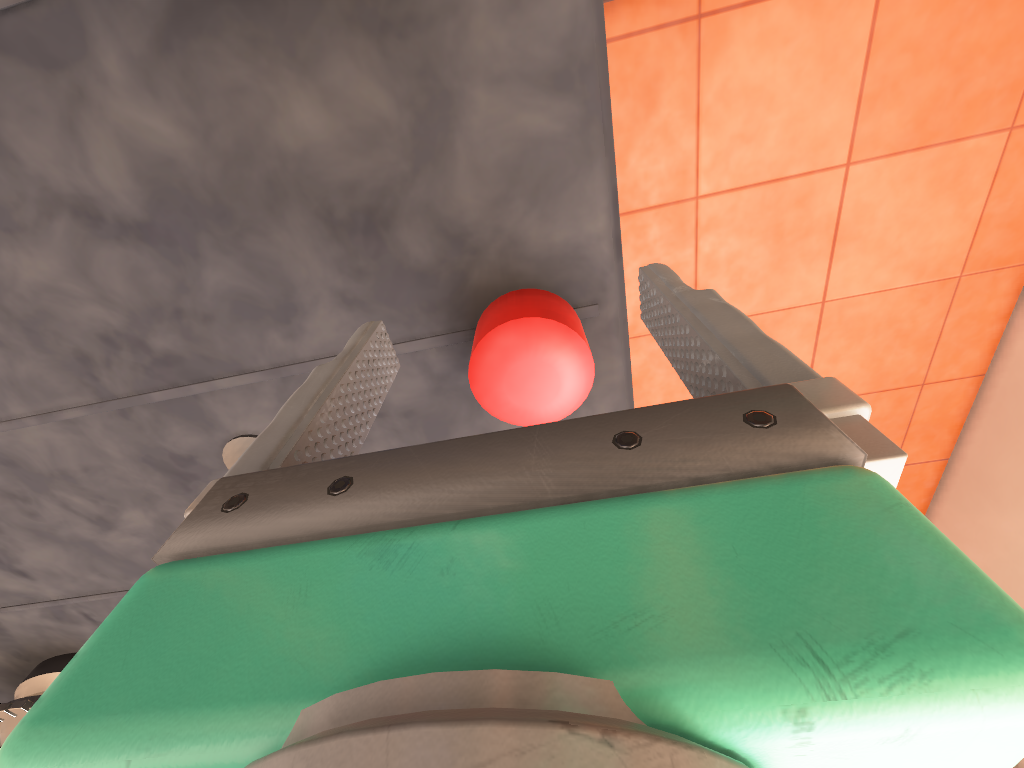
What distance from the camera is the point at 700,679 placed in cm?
3.9

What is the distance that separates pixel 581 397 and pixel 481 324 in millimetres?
71

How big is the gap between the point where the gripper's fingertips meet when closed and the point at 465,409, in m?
0.129

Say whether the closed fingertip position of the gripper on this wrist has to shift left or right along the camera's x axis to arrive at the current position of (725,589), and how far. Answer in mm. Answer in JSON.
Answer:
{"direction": "right", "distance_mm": 23}

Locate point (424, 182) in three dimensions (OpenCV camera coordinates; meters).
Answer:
(-0.047, -0.107, 0.223)

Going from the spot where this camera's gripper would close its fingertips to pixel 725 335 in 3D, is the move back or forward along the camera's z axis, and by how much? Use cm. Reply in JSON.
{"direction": "back", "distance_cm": 7.4}

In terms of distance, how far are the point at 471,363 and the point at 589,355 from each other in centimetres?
6.4

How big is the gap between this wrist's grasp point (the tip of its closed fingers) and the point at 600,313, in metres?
0.096

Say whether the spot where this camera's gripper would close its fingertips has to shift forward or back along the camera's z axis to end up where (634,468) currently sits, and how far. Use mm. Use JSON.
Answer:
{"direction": "back", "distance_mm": 121}

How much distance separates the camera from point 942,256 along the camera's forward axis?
0.949 m

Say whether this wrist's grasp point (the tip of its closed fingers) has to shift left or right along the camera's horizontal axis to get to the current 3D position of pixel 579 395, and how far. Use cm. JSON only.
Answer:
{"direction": "right", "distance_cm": 3.7}

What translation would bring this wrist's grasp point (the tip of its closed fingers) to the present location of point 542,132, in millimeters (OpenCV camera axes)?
(15, -98, 27)

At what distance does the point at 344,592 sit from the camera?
0.179 ft

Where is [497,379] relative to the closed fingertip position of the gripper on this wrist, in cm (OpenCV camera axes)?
(-0.8, 2.6, 4.0)

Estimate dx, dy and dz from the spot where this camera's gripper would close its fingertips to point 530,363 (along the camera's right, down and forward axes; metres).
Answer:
(0.010, 0.017, 0.034)

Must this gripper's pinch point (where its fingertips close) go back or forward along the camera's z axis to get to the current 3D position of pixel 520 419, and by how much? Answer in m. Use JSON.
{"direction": "forward", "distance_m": 0.055}

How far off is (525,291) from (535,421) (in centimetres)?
7.7

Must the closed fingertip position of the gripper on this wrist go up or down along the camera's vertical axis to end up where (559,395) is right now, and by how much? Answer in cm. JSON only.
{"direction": "down", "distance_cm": 3.4}

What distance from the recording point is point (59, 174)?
0.728 ft

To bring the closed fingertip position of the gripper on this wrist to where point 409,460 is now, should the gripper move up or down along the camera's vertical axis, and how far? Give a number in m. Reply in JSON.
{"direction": "down", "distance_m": 0.042}
